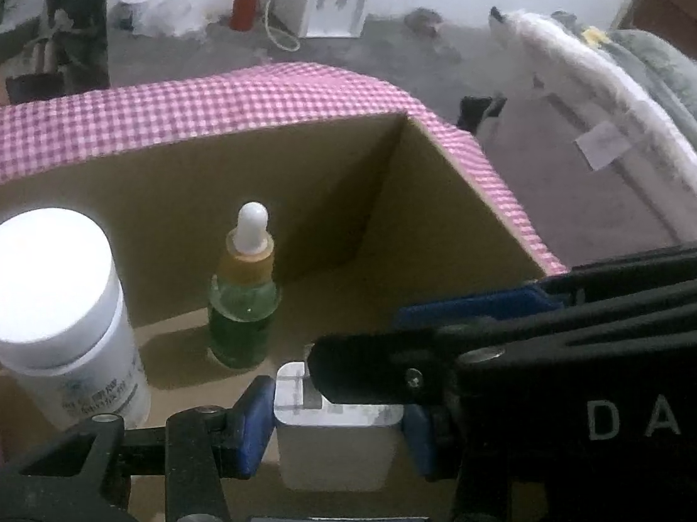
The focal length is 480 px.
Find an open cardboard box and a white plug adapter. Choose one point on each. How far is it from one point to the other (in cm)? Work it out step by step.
Open cardboard box: at (420, 217), depth ≈ 21.8 cm
White plug adapter: at (335, 450), depth ≈ 13.5 cm
Difference across the image ≈ 8.9 cm
Depth difference = 21.8 - 13.5 = 8.3 cm
Total distance = sqrt(difference across the image^2 + depth difference^2) = sqrt(8.9^2 + 8.3^2) = 12.2 cm
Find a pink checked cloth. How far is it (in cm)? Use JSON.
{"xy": [162, 110], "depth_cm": 30.8}
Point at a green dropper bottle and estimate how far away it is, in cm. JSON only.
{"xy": [244, 305], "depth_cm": 18.9}
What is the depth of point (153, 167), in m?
0.16
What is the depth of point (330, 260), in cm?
26.7
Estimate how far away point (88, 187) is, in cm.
15.0
